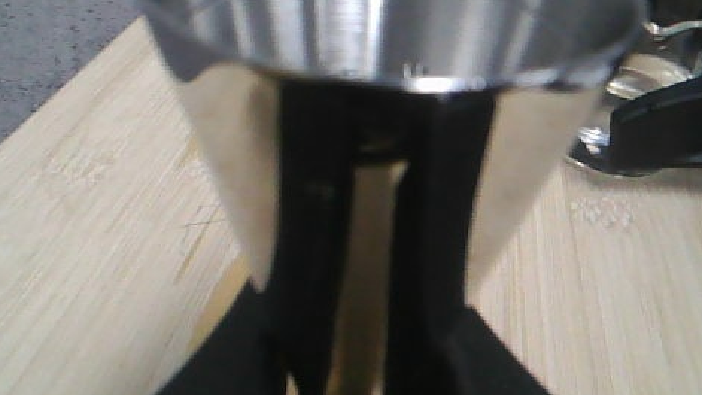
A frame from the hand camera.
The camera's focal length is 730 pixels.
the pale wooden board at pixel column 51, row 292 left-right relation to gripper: left
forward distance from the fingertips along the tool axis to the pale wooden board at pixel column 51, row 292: 5.6 centimeters
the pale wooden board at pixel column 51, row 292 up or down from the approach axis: down
